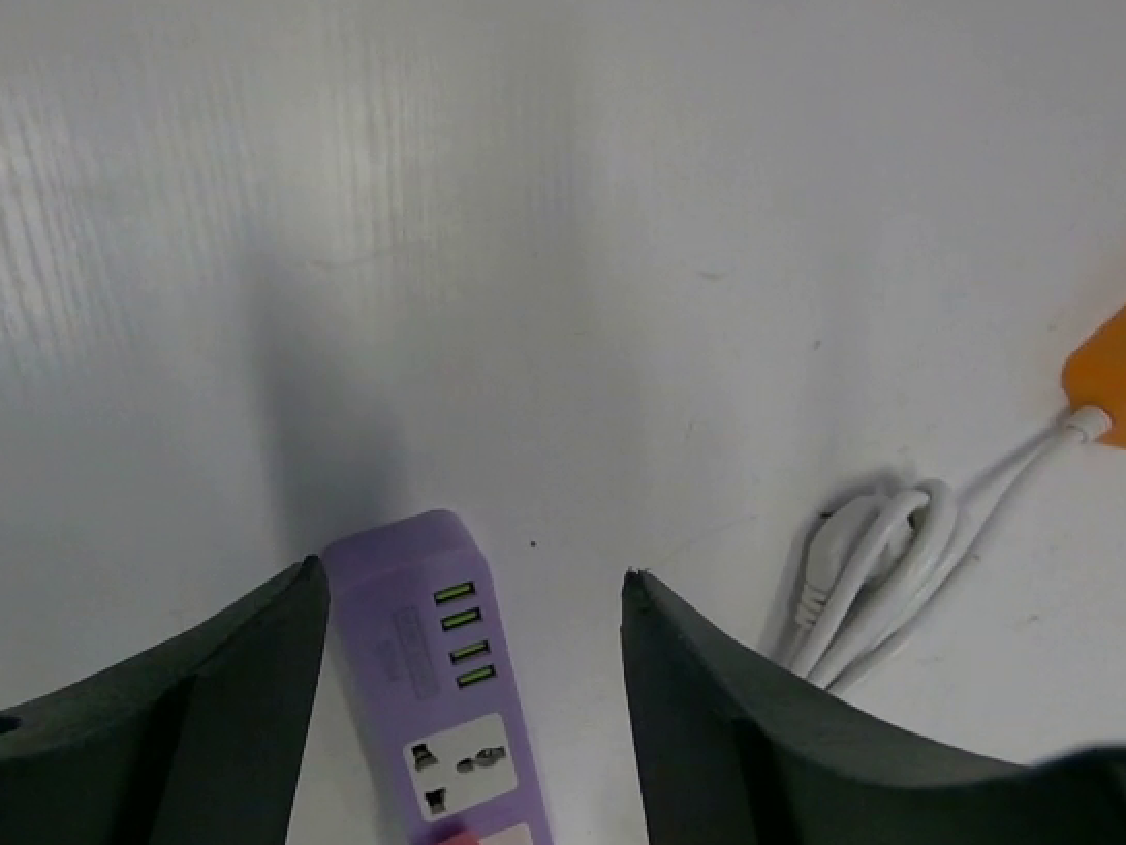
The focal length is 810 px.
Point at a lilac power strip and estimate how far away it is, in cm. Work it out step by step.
Pixel: (414, 616)
Opposite edges: (375, 751), (520, 704)
Apparent span = √((520 - 375)² + (751 - 704)²) = 152 px
Physical span ≈ 4.9 cm
Depth = focal length × physical span / apparent span = 810 × 4.9 / 152 = 26.1 cm
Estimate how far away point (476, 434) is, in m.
0.265
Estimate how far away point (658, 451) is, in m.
0.288
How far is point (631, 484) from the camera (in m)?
0.289
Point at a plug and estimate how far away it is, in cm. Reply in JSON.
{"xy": [1116, 374], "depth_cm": 31.8}
